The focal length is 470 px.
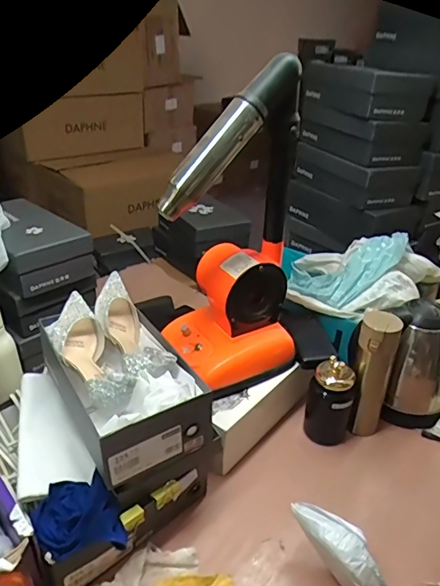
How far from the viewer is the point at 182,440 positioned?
24.68 inches

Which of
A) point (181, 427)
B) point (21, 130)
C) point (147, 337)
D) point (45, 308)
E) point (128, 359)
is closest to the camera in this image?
point (181, 427)

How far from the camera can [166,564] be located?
64.7cm

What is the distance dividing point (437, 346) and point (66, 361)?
65.0 cm

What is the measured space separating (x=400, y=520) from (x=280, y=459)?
8.20 inches

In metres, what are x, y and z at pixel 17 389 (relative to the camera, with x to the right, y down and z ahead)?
(-0.347, 0.166, 0.807)

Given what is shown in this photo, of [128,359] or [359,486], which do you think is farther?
[359,486]

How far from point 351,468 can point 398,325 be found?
26.1cm

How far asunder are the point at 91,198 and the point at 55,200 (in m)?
0.19

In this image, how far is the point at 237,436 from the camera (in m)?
0.81

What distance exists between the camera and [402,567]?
69.7 cm

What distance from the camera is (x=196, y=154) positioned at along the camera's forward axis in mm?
643

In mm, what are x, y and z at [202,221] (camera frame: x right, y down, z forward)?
(-52, -218, 1436)

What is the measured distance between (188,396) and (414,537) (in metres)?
0.43

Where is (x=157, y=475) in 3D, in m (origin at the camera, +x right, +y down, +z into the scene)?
(-0.089, 0.261, 0.670)

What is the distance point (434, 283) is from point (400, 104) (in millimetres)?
396

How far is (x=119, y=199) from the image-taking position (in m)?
2.47

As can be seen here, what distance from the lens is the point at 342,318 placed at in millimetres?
934

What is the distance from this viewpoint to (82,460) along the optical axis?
2.252 feet

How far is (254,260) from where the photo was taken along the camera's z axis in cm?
77.0

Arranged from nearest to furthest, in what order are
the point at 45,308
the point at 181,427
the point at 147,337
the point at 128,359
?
the point at 181,427, the point at 128,359, the point at 147,337, the point at 45,308

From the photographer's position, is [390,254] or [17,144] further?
[17,144]
